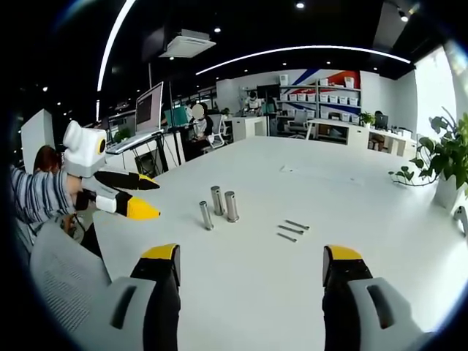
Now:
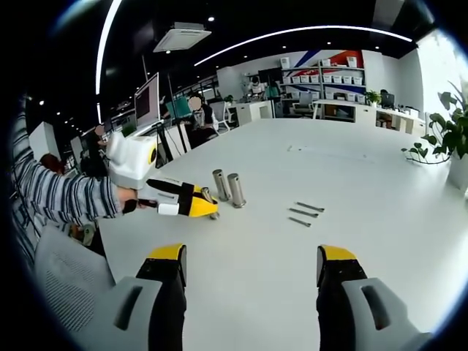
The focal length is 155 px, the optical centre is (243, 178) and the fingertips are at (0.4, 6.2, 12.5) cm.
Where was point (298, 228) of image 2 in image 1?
[285, 243]
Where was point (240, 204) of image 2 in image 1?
[234, 219]
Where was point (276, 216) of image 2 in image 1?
[266, 232]
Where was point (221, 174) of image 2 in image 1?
[218, 191]
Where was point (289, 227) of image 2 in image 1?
[278, 242]
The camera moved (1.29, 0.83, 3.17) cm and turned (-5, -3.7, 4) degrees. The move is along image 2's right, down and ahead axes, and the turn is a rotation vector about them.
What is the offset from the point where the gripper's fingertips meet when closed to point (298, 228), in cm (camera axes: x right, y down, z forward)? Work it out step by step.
Match in image 1: (285, 243)
Lens distortion: small
With the camera's turn undone = (285, 243) rotated by (5, 3.7, -4) degrees = (298, 225)
Shift in y = 225 - 228 = -3 px, too small to triangulate
Depth: about 22.5 cm
Right of the camera: about 8.6 cm
Down from the camera: about 7.8 cm
From the fingertips = (right, down, depth) - fingertips = (8.6, 7.8, 22.5) - (0.4, 6.2, 12.5) = (8.2, 1.6, 10.0) cm
Between the fingers? no
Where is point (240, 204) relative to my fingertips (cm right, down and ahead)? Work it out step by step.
Match in image 1: (234, 219)
Lens distortion: small
With the camera's turn undone = (234, 219) rotated by (5, 3.7, -4) degrees = (246, 205)
Shift in x = 246 - 240 = 6 px, too small to triangulate
Depth: about 29.3 cm
Right of the camera = (x - centre x) * depth / focal length = (240 - 243) * 29.3 / 155 = -0.6 cm
Down from the camera = (y - centre y) * depth / focal length = (204 - 178) * 29.3 / 155 = 4.9 cm
From the fingertips = (right, down, depth) - fingertips = (-0.6, 4.9, 29.3) - (0.4, 6.2, 12.5) = (-1.0, -1.3, 16.8) cm
Between the fingers? no
